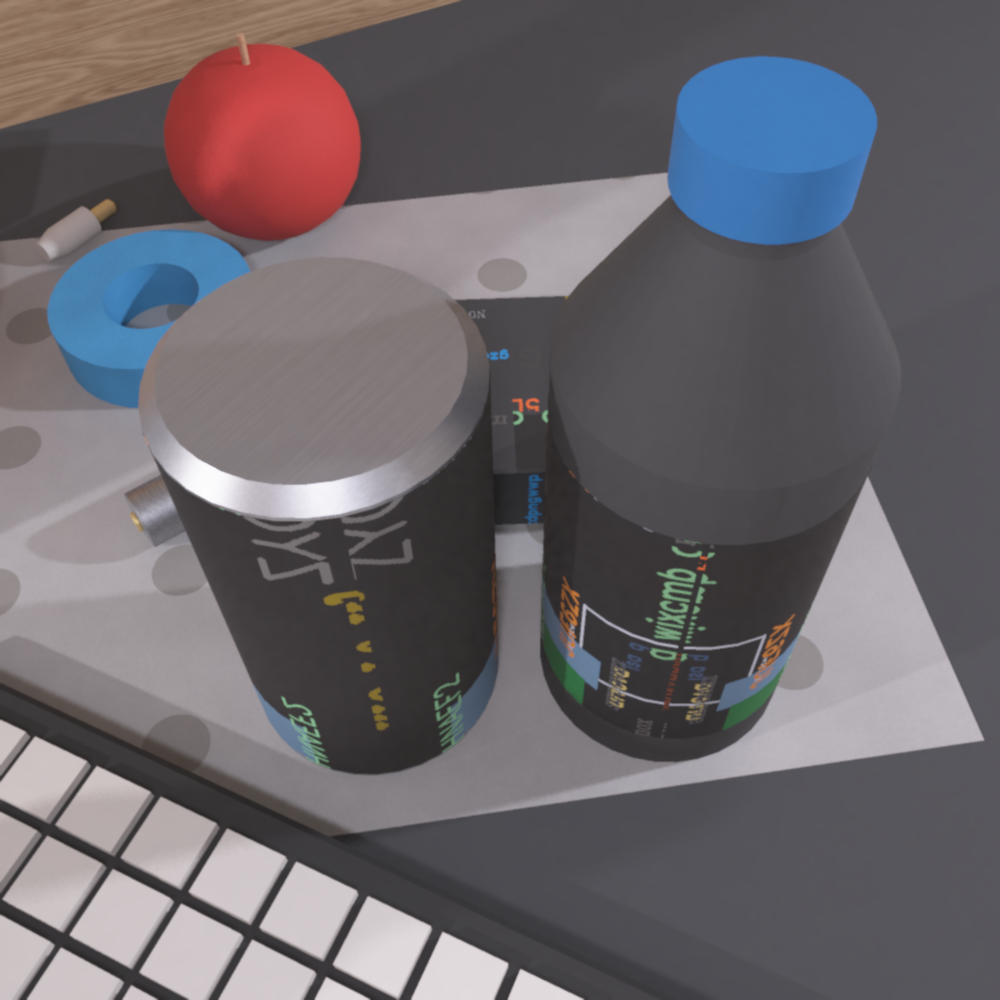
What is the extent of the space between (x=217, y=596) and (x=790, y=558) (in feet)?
0.39

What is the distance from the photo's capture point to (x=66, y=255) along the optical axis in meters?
0.40

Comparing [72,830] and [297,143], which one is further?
[297,143]

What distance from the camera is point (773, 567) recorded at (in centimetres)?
20.7

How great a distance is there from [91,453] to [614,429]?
0.22 m

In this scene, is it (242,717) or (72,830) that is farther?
(242,717)

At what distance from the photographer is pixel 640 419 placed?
0.609 ft

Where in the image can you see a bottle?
(713, 417)

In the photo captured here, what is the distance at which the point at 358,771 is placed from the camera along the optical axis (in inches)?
10.73

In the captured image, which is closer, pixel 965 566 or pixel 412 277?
pixel 412 277

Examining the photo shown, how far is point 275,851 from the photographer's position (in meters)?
0.25

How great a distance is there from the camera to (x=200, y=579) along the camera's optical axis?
0.32 m

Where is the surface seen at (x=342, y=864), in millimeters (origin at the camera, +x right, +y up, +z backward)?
(-37, -86, -251)

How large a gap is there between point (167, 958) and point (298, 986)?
1.19 inches

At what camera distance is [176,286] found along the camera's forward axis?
14.88 inches

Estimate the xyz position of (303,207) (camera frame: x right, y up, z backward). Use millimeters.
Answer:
(-69, 102, -374)

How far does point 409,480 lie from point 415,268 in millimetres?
224

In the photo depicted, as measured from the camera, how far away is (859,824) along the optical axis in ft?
0.89
